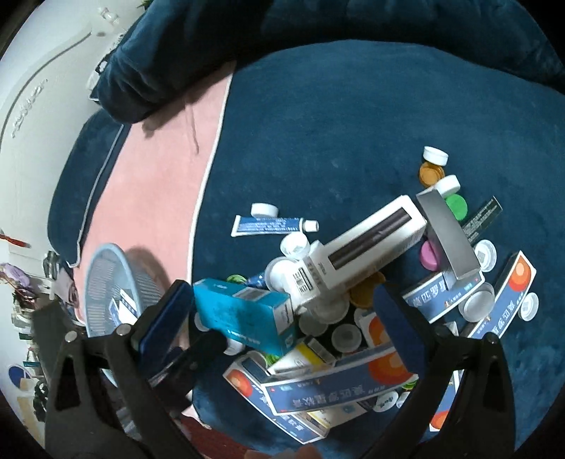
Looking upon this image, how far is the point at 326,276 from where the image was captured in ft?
0.534

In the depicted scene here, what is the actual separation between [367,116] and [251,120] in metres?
0.174

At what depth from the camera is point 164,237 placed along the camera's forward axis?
0.323 meters

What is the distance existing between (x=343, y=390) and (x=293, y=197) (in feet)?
0.658

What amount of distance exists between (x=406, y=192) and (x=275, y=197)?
149 millimetres

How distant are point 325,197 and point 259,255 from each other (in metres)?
0.098

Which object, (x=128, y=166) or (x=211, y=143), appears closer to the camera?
(x=211, y=143)

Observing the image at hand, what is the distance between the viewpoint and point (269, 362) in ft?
0.625

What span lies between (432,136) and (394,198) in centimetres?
9.8

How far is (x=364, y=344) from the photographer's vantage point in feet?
0.557

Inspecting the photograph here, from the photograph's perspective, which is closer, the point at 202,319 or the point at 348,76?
the point at 202,319

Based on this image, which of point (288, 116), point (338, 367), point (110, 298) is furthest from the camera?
point (110, 298)

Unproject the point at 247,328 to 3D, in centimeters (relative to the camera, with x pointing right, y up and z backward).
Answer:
(-2.6, -8.6, -17.1)

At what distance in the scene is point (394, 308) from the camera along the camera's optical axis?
0.081 meters

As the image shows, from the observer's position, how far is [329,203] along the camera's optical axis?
0.225m

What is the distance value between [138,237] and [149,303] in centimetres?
18.9

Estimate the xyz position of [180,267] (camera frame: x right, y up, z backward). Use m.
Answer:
(-0.144, -0.058, -0.293)

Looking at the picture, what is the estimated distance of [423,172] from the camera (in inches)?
7.10

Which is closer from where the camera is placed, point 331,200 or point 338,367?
point 338,367

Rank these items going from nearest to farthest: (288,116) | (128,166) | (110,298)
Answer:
(288,116)
(110,298)
(128,166)

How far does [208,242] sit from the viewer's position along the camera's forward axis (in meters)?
0.282

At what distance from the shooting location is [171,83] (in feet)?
1.068

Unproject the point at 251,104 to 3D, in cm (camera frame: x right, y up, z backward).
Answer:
(-4.5, 20.7, -31.5)
